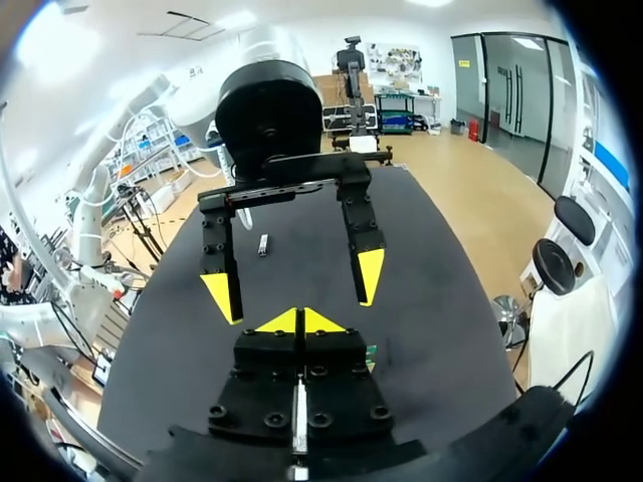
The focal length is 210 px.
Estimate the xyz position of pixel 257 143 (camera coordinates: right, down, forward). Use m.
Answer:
(-0.034, -0.062, 0.132)

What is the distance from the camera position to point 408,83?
2883 mm

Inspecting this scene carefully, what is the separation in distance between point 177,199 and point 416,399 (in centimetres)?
334.8

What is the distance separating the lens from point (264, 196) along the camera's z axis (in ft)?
0.545

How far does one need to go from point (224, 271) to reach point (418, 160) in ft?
8.973

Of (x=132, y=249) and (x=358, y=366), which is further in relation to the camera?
(x=132, y=249)

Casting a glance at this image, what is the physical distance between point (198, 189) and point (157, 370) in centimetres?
301.0

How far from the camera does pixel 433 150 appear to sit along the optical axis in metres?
2.479

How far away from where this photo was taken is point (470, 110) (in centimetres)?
272.0

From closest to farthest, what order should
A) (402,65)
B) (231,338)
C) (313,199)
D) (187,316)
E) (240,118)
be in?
(240,118), (231,338), (187,316), (313,199), (402,65)

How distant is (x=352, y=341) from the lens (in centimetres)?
7.7

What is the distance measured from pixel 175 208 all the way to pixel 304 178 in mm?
2952

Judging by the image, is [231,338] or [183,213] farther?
[183,213]

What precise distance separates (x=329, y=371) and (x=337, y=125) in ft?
10.034

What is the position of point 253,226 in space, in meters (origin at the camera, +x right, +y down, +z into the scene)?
(-0.126, -0.018, 0.480)

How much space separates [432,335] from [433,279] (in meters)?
0.098

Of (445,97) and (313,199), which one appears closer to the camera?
(313,199)

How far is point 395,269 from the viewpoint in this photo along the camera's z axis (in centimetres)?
32.4

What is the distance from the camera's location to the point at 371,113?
2.670 m

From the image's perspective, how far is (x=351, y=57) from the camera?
153.3 centimetres

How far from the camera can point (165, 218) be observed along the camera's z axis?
2319 mm

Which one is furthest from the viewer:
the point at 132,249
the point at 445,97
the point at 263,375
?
the point at 445,97

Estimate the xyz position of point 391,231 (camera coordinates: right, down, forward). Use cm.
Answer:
(16.1, -0.6, 39.2)
